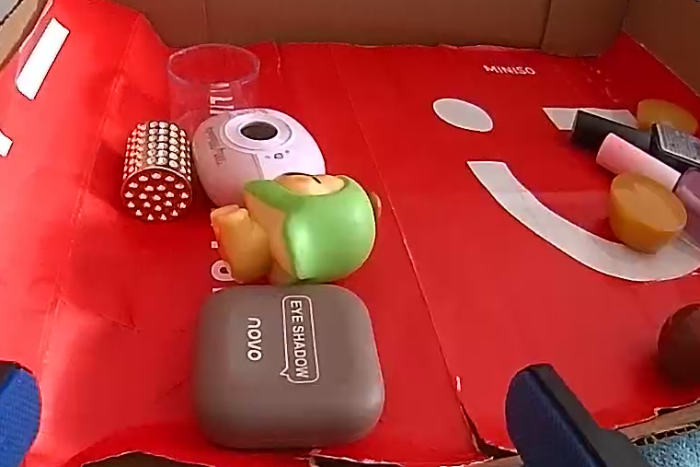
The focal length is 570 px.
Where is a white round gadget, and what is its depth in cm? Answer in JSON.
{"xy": [258, 153], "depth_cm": 19.7}
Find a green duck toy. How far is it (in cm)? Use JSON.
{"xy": [310, 236], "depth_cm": 15.6}
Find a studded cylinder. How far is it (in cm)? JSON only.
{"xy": [158, 176], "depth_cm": 19.2}
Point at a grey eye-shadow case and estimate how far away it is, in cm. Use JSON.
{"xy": [287, 365], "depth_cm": 13.7}
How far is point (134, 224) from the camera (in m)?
0.199
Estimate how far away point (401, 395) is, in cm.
15.1
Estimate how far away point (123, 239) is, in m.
0.189
